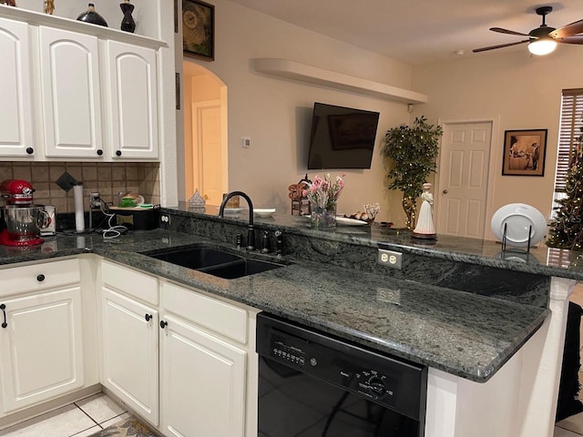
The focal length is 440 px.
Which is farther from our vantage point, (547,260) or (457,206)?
(457,206)

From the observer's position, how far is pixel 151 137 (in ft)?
9.83

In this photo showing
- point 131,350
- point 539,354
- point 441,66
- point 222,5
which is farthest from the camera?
point 441,66

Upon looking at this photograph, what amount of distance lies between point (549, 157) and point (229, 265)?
5.46 meters

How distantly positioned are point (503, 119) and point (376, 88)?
6.54 ft

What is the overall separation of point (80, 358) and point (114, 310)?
39 cm

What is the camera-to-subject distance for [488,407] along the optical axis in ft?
4.51

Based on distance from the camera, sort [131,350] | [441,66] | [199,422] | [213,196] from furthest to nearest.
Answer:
[441,66] > [213,196] > [131,350] > [199,422]

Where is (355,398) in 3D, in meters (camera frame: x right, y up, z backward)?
(0.19, -0.53, -1.28)

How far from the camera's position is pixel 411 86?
23.9ft

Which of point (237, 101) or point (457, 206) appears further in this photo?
point (457, 206)

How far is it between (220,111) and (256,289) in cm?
356

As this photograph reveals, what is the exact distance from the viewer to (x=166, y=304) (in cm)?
201

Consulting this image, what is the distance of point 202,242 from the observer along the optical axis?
8.67ft

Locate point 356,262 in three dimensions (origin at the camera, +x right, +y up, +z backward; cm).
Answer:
(30, -20, -202)

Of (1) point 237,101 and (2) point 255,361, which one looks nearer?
(2) point 255,361

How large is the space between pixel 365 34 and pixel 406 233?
4.18 m

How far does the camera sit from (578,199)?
4.37 m

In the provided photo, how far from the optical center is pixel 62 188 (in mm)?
2906

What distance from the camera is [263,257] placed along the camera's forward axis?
2.28 m

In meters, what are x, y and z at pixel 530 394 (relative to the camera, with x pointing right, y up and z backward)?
(0.86, -0.63, -1.57)

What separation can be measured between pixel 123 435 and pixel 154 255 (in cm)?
94

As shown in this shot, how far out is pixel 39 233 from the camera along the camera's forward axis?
8.56 ft
